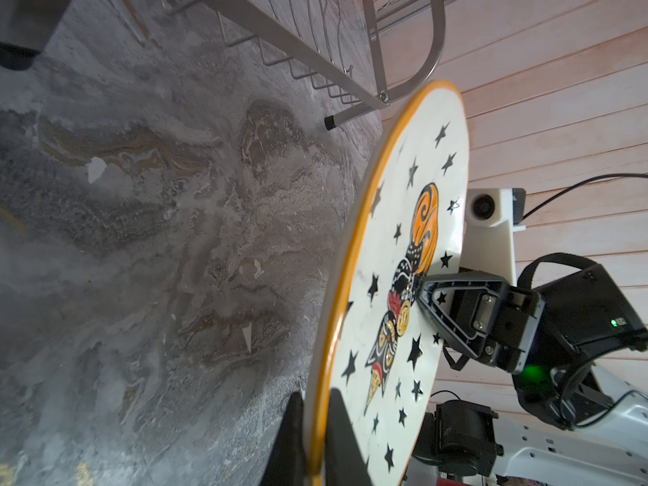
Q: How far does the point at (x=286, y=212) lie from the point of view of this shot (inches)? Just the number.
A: 10.3
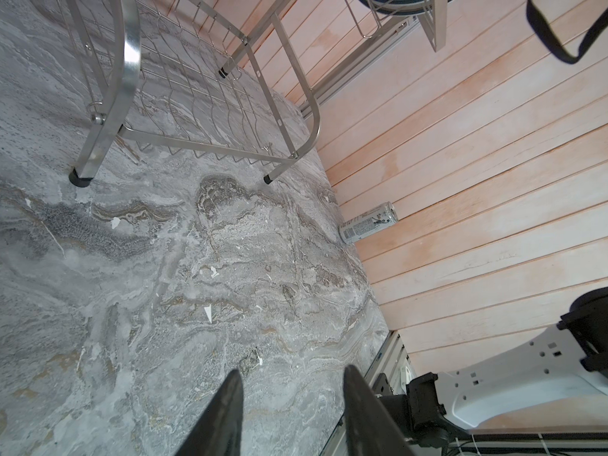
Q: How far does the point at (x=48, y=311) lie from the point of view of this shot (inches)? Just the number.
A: 7.2
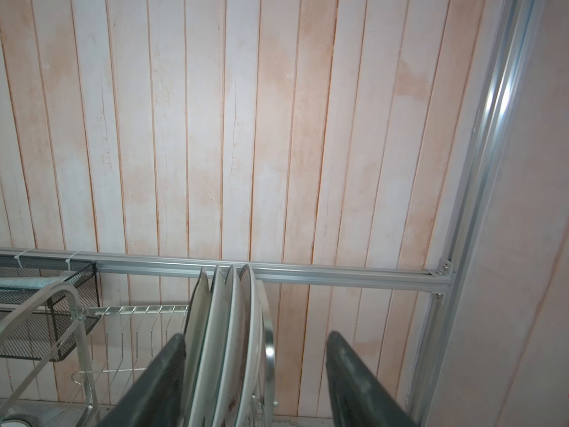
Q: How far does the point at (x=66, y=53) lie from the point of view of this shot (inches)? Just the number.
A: 16.1
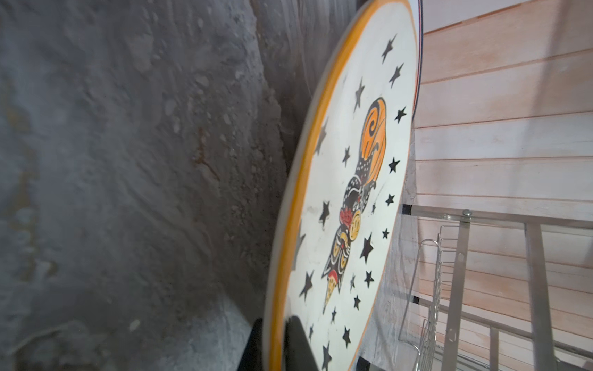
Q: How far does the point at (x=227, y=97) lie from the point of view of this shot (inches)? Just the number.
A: 3.7
